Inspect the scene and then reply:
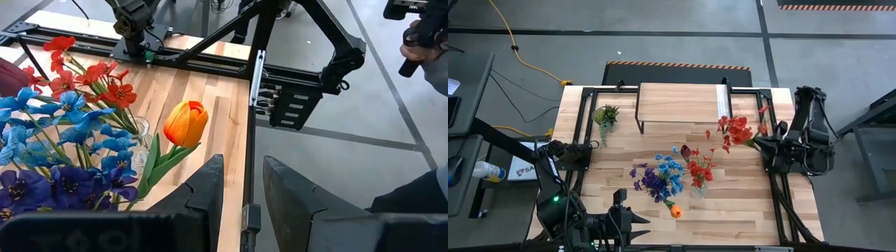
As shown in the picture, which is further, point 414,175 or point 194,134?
point 414,175

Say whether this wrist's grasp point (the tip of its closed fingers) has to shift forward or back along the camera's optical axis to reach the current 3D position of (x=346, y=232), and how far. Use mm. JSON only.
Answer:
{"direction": "back", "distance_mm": 64}

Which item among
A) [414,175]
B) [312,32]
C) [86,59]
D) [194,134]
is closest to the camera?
[194,134]

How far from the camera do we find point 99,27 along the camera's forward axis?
2.523ft

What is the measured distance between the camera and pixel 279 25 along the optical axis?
9.184 ft

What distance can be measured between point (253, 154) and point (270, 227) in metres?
0.95

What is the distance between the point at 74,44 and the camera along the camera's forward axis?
2.254 ft

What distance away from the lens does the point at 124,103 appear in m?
0.29

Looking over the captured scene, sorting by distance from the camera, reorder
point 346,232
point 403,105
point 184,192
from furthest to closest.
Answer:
point 403,105, point 184,192, point 346,232

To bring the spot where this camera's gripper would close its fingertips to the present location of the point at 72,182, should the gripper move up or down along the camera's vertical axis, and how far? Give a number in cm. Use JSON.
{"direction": "down", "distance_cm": 2.6}

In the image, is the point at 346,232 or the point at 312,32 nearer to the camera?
the point at 346,232

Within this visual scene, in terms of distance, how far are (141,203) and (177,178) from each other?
0.09 m

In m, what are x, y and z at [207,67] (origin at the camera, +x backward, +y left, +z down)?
(-0.707, 0.054, -0.188)

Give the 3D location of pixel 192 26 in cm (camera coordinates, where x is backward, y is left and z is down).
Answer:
(-223.9, 32.4, -100.7)

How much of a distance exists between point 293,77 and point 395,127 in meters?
1.84

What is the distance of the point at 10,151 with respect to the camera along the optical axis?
177mm

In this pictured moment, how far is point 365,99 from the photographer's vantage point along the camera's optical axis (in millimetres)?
2214

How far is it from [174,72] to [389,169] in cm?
182.4

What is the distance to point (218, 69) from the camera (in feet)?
2.33

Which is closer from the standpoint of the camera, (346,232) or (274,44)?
(346,232)

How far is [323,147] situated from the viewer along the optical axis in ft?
5.84

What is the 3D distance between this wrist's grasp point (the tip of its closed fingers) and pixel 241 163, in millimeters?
427

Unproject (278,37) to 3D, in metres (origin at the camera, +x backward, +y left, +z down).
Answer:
(-2.619, -0.611, -1.048)

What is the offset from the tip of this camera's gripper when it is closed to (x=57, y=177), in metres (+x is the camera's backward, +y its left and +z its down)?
(-0.061, 0.138, 0.019)

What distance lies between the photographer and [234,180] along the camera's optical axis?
1.649 feet

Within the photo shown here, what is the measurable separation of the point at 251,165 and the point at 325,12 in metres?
0.41

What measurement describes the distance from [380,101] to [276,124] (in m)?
1.97
